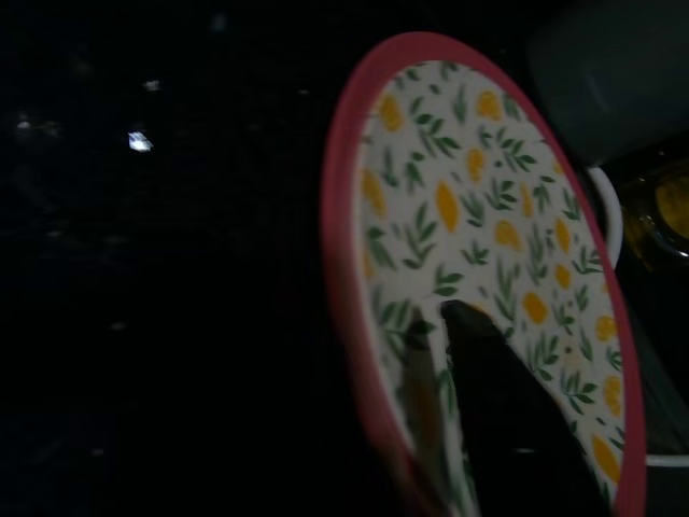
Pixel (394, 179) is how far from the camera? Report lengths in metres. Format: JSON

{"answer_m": 0.13}

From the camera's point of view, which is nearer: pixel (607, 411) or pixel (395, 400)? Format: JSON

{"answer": "pixel (395, 400)"}

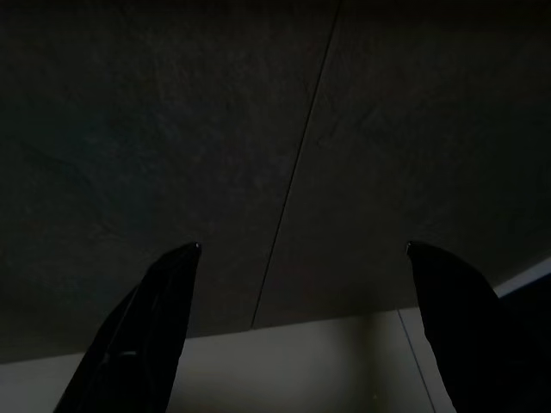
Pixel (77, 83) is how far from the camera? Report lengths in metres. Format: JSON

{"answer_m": 0.22}

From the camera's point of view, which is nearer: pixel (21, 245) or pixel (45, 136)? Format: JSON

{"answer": "pixel (45, 136)"}

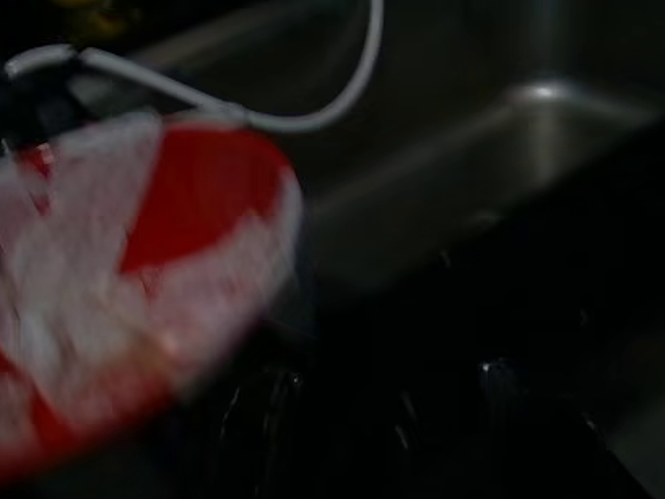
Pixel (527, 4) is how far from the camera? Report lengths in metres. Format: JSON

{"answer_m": 0.67}

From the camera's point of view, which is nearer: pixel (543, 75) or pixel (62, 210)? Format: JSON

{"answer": "pixel (62, 210)"}

